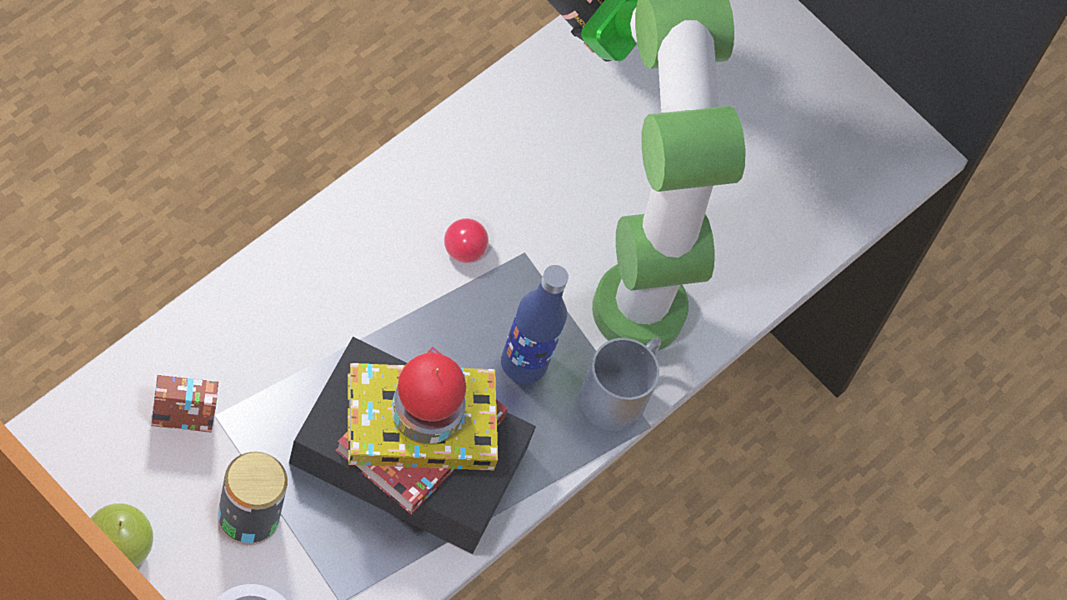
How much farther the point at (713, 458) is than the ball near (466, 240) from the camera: 0.79m.
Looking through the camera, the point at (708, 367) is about 3.81m away.
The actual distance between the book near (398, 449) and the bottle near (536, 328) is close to 0.23m.
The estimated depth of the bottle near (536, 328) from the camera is 3.63m.
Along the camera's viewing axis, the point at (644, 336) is 3.77m out.
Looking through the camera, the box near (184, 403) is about 3.58m away.
